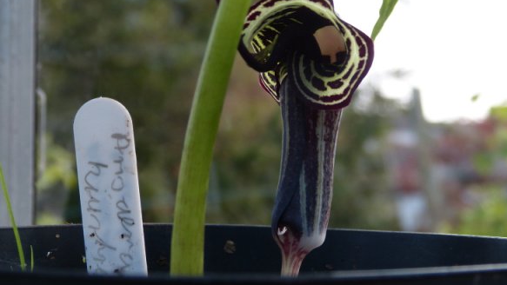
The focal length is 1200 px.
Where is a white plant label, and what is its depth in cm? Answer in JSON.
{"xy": [110, 189], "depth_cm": 34.4}
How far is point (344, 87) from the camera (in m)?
0.35
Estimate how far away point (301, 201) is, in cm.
35.6
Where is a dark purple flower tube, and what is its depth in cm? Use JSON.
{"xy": [307, 105], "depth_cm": 36.0}
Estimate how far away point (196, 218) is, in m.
0.33
